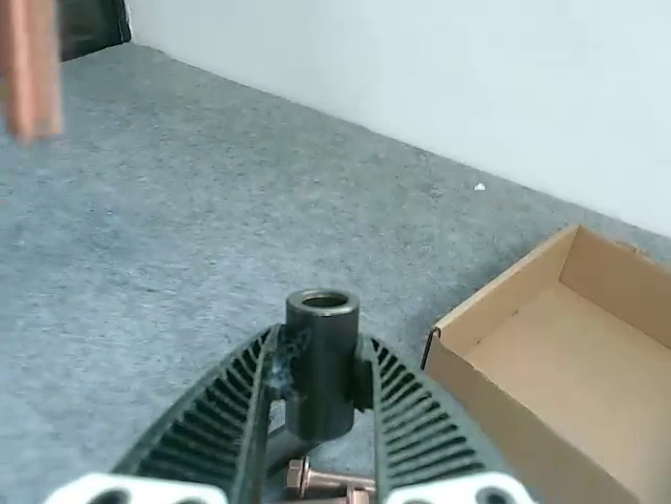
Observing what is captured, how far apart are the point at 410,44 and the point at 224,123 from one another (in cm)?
21.2

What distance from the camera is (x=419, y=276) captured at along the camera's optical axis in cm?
34.7

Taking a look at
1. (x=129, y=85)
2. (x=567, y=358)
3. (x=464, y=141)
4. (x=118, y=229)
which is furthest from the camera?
(x=129, y=85)

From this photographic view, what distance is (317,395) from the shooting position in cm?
11.5

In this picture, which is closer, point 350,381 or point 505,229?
point 350,381

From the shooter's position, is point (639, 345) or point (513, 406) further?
point (639, 345)

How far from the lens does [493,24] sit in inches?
15.67

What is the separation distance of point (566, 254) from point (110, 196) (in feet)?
1.19

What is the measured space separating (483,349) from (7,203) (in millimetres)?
386

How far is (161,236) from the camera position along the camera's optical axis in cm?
36.4

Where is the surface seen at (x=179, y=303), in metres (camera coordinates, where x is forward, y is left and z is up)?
(0.312, 0.110, -0.034)

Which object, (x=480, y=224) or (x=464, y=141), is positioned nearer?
(x=480, y=224)

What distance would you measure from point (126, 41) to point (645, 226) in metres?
0.71

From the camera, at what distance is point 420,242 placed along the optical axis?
1.242 ft

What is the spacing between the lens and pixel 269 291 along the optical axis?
1.068ft

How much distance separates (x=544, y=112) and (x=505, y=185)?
0.239ft

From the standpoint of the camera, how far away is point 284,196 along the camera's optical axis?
1.361ft

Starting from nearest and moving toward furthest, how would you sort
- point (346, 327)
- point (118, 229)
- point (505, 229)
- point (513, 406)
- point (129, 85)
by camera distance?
1. point (346, 327)
2. point (513, 406)
3. point (118, 229)
4. point (505, 229)
5. point (129, 85)

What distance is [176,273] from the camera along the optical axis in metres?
0.33

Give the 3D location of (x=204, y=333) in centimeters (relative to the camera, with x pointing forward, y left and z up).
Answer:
(29.4, 8.9, -5.0)

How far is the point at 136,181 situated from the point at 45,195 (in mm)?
72

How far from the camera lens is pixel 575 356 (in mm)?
295

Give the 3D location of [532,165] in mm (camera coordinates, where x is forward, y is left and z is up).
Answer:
(440, -171, 81)
